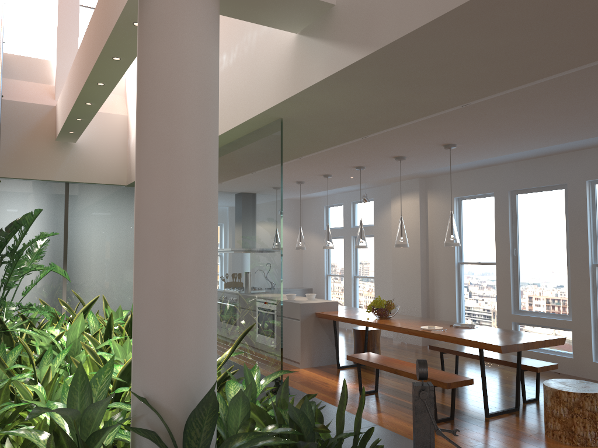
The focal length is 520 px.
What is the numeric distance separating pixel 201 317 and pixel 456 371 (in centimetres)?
489

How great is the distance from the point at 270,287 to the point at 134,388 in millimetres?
1278

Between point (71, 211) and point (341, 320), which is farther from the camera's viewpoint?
point (341, 320)

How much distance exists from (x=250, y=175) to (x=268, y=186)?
11.5 inches

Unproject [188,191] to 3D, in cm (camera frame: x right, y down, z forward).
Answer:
(-42, -12, 195)

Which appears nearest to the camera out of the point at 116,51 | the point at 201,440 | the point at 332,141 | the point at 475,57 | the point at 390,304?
the point at 201,440

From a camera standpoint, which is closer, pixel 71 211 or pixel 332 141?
pixel 332 141

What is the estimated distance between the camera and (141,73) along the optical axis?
2.01 meters

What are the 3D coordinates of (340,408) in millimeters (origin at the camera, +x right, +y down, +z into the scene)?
(186, 833, 2335)

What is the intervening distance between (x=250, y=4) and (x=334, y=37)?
41 cm

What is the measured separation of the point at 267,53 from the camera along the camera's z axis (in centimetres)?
291

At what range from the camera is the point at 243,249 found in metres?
3.47

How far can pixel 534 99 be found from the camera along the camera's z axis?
3578 millimetres

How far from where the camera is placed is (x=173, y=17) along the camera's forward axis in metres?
1.97

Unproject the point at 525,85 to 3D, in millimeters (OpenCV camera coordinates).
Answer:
(1193, -731, 2730)

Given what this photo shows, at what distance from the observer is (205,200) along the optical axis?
2.00m

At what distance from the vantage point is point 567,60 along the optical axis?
217 cm

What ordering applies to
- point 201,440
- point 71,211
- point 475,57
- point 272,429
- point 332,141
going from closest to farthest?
point 201,440, point 475,57, point 272,429, point 332,141, point 71,211

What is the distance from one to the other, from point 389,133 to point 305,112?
1788 mm

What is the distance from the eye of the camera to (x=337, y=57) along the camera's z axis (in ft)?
7.56

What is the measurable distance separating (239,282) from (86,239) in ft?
10.1

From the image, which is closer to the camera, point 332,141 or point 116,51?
point 116,51

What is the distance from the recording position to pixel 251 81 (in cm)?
309
